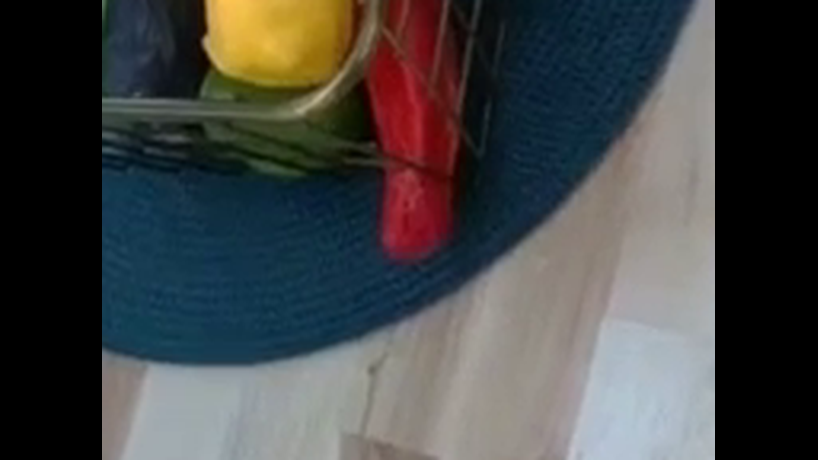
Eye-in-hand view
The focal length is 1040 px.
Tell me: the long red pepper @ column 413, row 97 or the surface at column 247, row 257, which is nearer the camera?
Comparing how far the long red pepper @ column 413, row 97 and the surface at column 247, row 257 are from the camera, the nearer is the long red pepper @ column 413, row 97.
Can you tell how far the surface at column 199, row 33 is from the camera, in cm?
The distance from the camera to the surface at column 199, row 33 is 39 centimeters.
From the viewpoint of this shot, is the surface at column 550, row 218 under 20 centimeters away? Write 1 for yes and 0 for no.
0
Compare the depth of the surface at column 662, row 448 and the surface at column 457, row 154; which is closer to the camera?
Of the surface at column 662, row 448 and the surface at column 457, row 154, the lower depth value goes to the surface at column 662, row 448.
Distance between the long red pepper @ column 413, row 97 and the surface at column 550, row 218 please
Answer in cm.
The direct distance between the long red pepper @ column 413, row 97 and the surface at column 550, row 218 works out to 6 centimeters.
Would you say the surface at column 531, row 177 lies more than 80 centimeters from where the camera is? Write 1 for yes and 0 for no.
0
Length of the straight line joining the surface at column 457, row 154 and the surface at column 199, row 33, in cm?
The distance of the surface at column 457, row 154 from the surface at column 199, row 33 is about 10 centimeters.
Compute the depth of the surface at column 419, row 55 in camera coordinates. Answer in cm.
The surface at column 419, row 55 lies at roughly 35 centimeters from the camera.
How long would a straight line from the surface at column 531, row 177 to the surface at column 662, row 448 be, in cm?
The direct distance between the surface at column 531, row 177 and the surface at column 662, row 448 works out to 10 centimeters.
